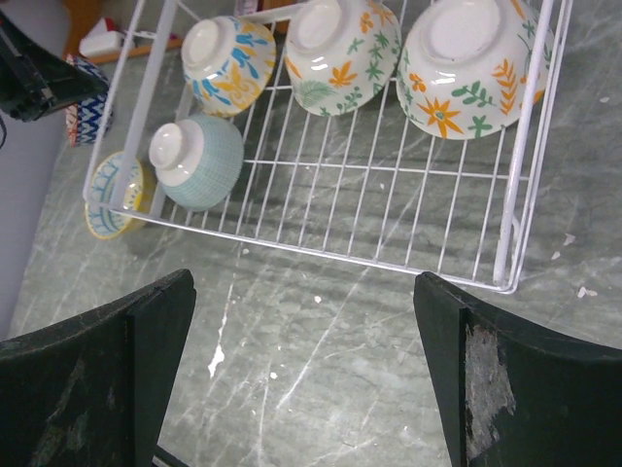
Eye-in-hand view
Give me the range from the camera to point x=463, y=54. -> 10.3 inches
Depth of point x=512, y=125 from the viewer? -> 12.9 inches
How long would a straight line from point x=512, y=125 to point x=604, y=152 be? -> 2.8 inches
From point x=123, y=291, how far is point x=425, y=57? -> 19.5 inches
What distance is point x=425, y=57 from the camera at? -> 10.9 inches
How far back from the lens is point x=571, y=292? -> 11.3 inches
Compute the depth of point x=604, y=152 in camera coordinates. -> 11.6 inches
How far back from the lens is point x=585, y=30? -> 12.4 inches
